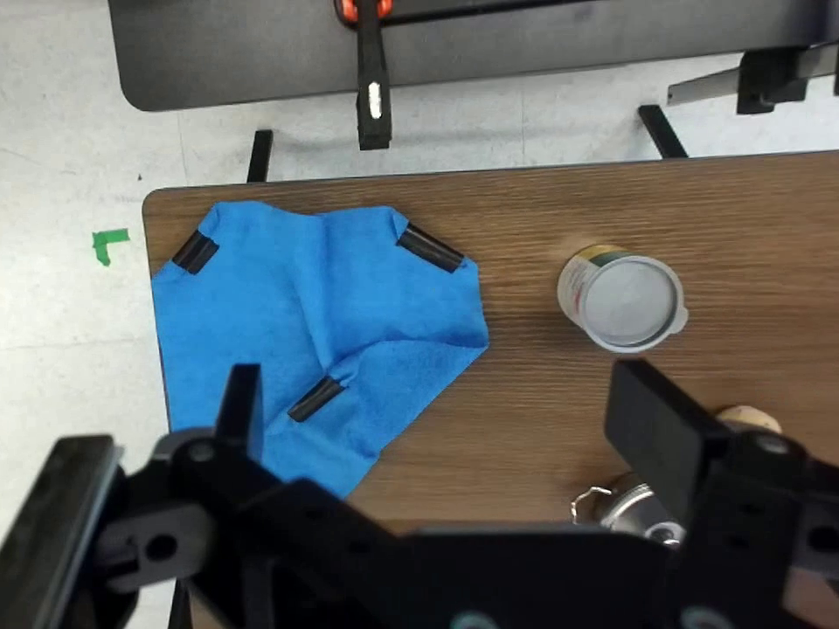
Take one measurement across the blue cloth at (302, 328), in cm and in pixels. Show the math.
Actual size ≈ 19.9 cm
Edges: (214, 254), (411, 420)
Apparent size = √((411 − 214)² + (420 − 254)²) = 258 px
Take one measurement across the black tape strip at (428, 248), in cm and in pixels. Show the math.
Actual size ≈ 4.7 cm
Edges: (403, 233), (458, 267)
Apparent size = √((458 − 403)² + (267 − 233)²) = 65 px
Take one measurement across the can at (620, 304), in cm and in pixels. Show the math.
Actual size ≈ 6.2 cm
Edges: (606, 348), (637, 254)
Apparent size = √((637 − 606)² + (348 − 254)²) = 99 px
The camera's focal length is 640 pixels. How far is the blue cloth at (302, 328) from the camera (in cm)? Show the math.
Depth = focal length × actual size ÷ apparent size = 640 × 19.9 ÷ 258 = 49.4 cm
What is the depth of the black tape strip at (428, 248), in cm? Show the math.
Depth = focal length × actual size ÷ apparent size = 640 × 4.7 ÷ 65 = 46.3 cm
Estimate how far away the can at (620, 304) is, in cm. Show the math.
Depth = focal length × actual size ÷ apparent size = 640 × 6.2 ÷ 99 = 40.1 cm
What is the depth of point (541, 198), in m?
0.455
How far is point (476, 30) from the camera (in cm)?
37.8
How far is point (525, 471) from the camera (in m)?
0.510
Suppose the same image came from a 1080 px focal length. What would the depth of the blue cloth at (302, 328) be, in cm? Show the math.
Depth = focal length × actual size ÷ apparent size = 1080 × 19.9 ÷ 258 = 83.3 cm
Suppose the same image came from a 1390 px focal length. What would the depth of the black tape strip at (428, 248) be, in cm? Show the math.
Depth = focal length × actual size ÷ apparent size = 1390 × 4.7 ÷ 65 = 100.5 cm
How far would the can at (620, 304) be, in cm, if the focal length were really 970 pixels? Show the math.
Depth = focal length × actual size ÷ apparent size = 970 × 6.2 ÷ 99 = 60.7 cm
